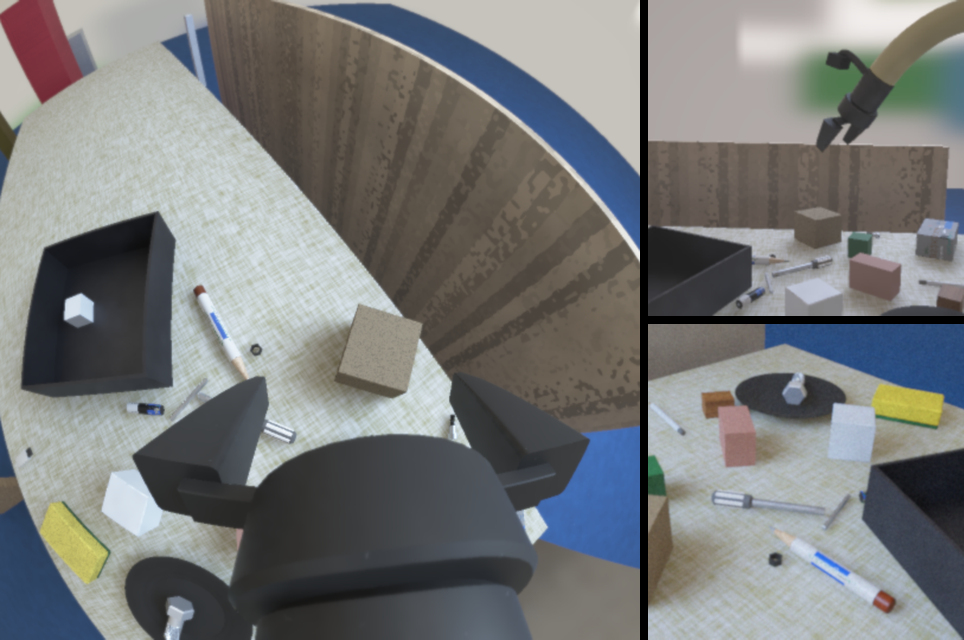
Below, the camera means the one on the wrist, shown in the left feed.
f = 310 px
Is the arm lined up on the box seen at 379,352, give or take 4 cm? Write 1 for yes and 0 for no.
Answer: 0
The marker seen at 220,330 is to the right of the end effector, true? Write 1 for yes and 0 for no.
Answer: 0
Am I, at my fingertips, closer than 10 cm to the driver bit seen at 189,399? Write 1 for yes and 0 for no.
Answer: 0
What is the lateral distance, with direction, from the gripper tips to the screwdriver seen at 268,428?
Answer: left 8.6 cm
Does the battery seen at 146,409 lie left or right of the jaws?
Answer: left
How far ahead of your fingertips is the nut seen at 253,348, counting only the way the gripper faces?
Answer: 20.7 cm
